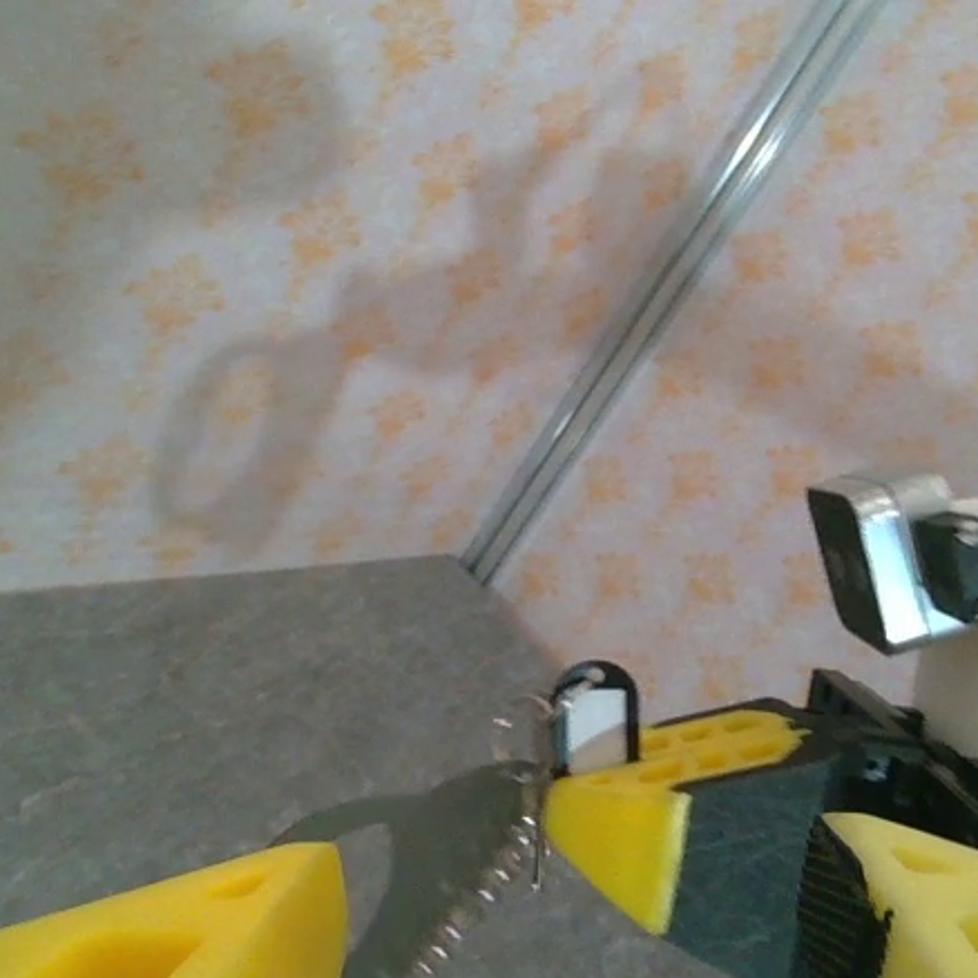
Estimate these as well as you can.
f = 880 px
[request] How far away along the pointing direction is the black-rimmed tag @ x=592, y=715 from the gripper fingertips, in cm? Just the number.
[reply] 11
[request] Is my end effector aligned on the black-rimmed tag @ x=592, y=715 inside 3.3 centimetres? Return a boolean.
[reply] False
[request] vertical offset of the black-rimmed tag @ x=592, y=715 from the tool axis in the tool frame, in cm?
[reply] down by 6
